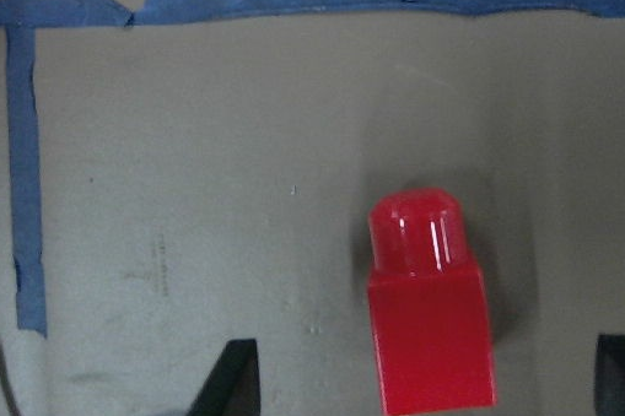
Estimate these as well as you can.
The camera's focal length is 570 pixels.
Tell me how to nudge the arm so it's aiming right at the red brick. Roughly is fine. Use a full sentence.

To line the gripper up with the red brick, it should move 0 cm right and 1 cm up.

